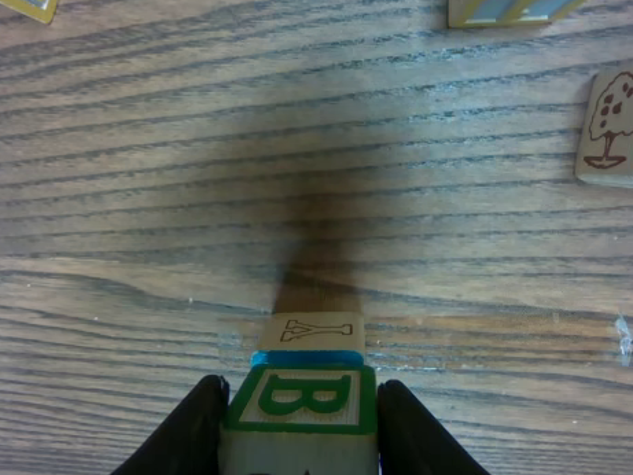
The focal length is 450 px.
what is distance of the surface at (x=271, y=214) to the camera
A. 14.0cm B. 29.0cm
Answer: A
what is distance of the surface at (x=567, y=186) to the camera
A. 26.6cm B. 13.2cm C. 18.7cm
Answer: B
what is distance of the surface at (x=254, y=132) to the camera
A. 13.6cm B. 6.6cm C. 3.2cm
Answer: A
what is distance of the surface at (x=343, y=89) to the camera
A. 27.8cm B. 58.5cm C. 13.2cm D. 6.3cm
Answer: C
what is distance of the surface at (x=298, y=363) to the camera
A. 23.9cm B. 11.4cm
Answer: B
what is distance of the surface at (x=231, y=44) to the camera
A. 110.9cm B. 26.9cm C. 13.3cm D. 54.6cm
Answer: C
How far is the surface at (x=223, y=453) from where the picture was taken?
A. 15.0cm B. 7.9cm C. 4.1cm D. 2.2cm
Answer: B
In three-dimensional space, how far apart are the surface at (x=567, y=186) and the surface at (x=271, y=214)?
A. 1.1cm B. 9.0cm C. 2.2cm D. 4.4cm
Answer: B
